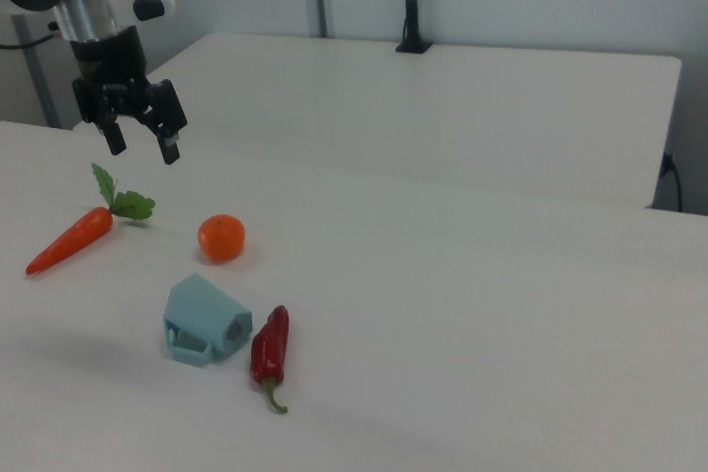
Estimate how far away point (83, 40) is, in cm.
84.0
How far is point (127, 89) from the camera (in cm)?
87.8
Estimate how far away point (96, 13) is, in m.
0.809
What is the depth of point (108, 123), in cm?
94.9
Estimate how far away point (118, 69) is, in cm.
85.1
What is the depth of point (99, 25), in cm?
81.6
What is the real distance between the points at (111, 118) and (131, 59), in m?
0.120
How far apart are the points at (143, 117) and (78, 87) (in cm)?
10.3
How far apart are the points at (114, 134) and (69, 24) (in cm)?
17.7
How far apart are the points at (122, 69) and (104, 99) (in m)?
0.061
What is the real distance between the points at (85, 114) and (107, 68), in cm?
11.9
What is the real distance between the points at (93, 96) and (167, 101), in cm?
12.4
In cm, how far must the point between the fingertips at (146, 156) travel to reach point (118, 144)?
4.5
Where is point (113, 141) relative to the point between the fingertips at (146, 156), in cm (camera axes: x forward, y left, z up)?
1.0, 4.3, 2.0
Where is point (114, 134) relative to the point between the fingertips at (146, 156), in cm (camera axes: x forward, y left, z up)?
1.0, 4.2, 2.7
